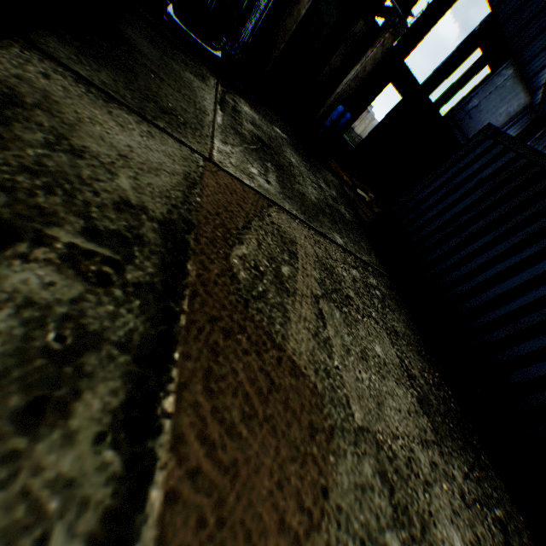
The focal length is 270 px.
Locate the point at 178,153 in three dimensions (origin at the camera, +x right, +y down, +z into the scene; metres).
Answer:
(-1.01, -1.28, 2.94)

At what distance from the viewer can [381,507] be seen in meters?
1.84

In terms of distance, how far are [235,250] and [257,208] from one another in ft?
3.40

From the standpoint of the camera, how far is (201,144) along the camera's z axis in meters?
3.46

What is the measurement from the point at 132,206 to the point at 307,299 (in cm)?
180

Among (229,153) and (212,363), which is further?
(229,153)

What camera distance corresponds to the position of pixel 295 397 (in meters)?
1.93

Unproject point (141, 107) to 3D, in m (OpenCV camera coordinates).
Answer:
(-1.45, -1.82, 3.01)

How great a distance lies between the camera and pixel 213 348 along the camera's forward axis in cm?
174

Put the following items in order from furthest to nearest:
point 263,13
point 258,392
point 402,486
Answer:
point 263,13 → point 402,486 → point 258,392

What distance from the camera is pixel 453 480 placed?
8.49ft

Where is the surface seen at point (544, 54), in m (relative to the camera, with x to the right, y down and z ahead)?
(18.80, -15.14, 18.89)

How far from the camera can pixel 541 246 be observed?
13.2 ft

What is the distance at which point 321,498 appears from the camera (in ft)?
5.23

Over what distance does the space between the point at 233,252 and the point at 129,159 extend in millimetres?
1171

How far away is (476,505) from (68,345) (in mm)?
3677

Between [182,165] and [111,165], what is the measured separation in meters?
0.84

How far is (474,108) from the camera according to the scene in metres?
20.5

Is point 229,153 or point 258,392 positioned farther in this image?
point 229,153

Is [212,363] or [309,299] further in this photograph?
[309,299]

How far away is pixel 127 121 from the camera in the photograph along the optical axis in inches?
105

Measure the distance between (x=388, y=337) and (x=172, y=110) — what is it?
408 cm

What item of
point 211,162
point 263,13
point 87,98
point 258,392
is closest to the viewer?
point 258,392
